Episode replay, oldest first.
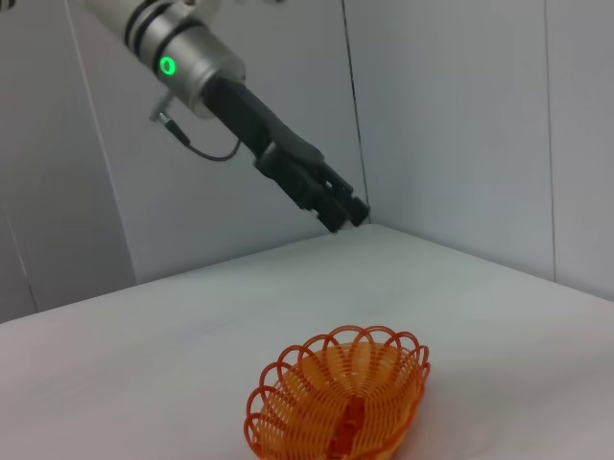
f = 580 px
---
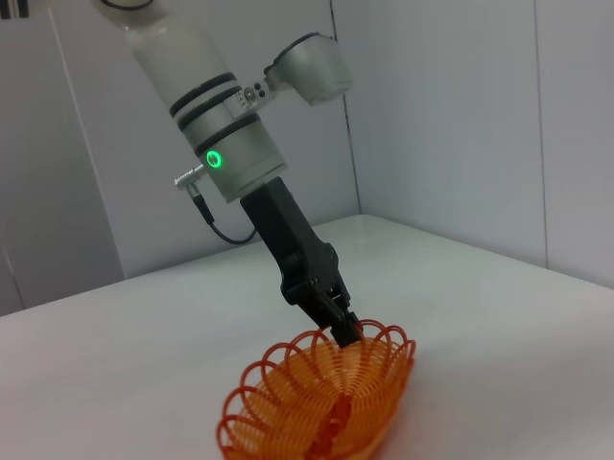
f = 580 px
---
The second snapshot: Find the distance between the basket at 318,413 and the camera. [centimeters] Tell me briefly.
I'd say 41 centimeters.

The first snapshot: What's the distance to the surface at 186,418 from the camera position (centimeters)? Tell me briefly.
49 centimeters or so.

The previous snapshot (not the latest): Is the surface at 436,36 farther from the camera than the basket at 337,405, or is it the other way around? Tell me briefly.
Probably the surface at 436,36.

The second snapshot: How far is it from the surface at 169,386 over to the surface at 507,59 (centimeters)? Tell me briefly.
Looks like 47 centimeters.

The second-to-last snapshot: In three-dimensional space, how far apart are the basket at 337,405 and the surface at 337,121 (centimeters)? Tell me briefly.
It's about 64 centimeters.

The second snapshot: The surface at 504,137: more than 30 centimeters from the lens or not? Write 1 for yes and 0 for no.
1

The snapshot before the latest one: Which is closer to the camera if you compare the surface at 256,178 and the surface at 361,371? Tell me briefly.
Should be the surface at 361,371.

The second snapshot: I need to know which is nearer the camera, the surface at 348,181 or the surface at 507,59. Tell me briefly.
The surface at 507,59 is closest.

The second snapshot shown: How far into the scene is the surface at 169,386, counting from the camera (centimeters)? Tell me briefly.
Looks like 53 centimeters.

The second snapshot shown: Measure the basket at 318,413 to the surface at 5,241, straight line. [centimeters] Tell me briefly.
Approximately 90 centimeters.

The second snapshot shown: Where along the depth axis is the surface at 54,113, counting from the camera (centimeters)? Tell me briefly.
107 centimeters, roughly.

